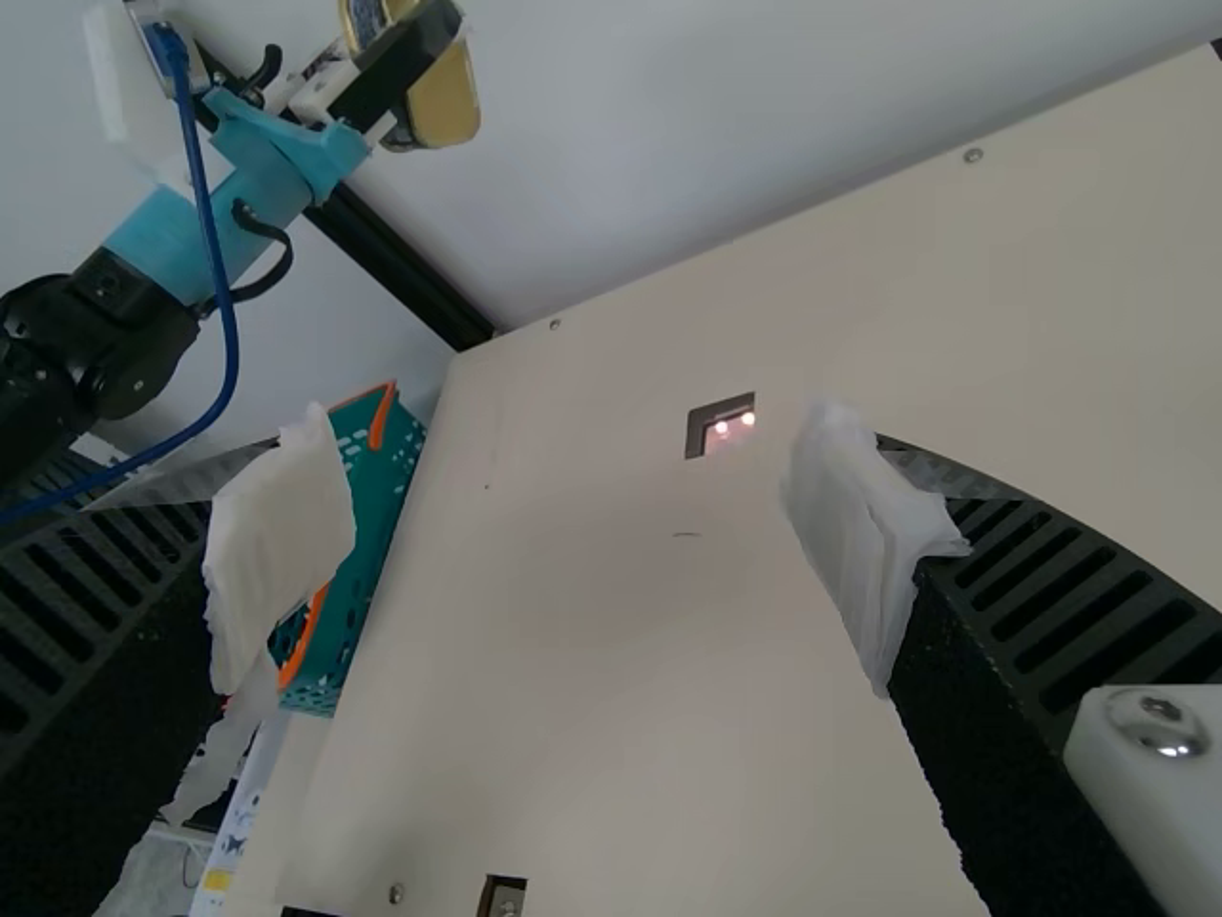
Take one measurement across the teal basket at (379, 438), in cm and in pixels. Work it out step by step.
Physical span ≈ 36.7 cm
Opposite edges: (301, 710), (388, 385)
Span in the image = √((388 − 301)² + (710 − 385)²) = 336 px
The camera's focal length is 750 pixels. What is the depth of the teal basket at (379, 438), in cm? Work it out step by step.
Distance = focal length × physical span ÷ span in the image = 750 × 36.7 ÷ 336 = 81.9 cm
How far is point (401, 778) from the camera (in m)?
0.61
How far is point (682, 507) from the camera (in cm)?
58.5
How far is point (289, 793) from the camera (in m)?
0.70
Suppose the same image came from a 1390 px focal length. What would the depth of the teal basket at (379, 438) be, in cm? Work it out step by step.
Distance = focal length × physical span ÷ span in the image = 1390 × 36.7 ÷ 336 = 151.8 cm
